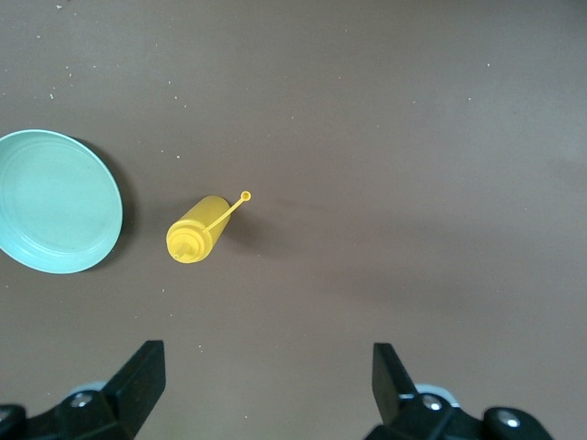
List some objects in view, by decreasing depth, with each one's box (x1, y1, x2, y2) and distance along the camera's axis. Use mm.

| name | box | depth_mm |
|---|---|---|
| turquoise plate | [0, 129, 123, 273] | 499 |
| yellow squeeze bottle | [166, 192, 251, 263] | 356 |

